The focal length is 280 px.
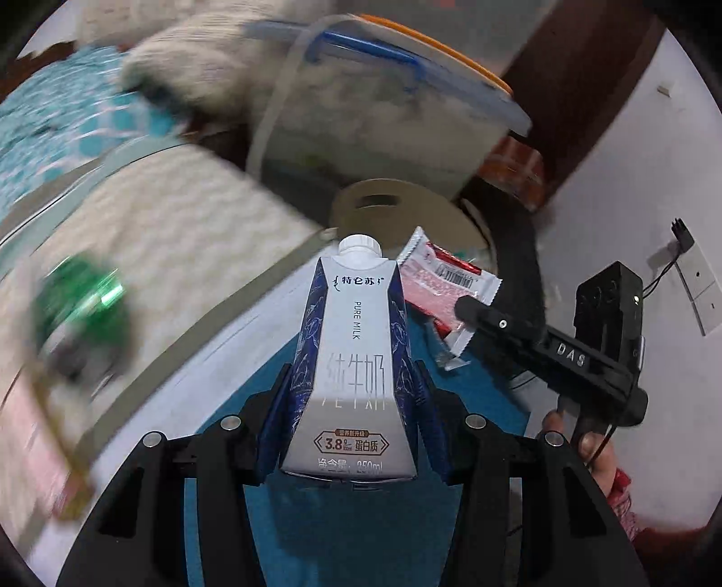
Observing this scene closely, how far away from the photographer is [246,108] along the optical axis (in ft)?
1.30

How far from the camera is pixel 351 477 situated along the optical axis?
78 mm

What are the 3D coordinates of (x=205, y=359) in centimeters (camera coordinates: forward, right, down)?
(17.7, -10.7, 4.0)

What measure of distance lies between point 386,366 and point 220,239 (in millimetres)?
212

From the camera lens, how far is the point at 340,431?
0.281 feet

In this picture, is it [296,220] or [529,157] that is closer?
[296,220]

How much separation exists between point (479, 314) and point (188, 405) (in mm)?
215

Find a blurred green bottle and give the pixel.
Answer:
[85, 306]

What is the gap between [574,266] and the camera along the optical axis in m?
0.69

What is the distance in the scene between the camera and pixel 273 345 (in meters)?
0.20

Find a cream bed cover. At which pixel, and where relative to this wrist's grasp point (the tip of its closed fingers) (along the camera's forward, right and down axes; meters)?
(157, 235), offset (0.088, -0.195, -0.103)

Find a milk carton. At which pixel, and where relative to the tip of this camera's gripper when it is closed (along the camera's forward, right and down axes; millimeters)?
[354, 361], offset (-29, 0, -13)

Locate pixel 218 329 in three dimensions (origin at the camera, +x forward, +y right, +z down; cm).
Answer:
(19.1, -10.3, 1.9)

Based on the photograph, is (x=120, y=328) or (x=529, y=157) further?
(x=529, y=157)

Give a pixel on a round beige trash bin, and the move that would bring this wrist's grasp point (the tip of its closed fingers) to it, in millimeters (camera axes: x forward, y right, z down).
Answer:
(406, 213), offset (277, 80, -175)

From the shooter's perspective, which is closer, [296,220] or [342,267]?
[342,267]

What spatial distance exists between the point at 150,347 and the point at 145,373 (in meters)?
0.02

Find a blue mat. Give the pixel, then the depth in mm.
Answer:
(316, 519), 140 mm

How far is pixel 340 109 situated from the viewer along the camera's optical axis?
0.34 m

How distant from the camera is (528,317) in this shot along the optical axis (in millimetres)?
592

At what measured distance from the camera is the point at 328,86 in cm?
31.0

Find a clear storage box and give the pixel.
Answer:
[384,104]

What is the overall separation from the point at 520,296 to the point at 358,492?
641 millimetres
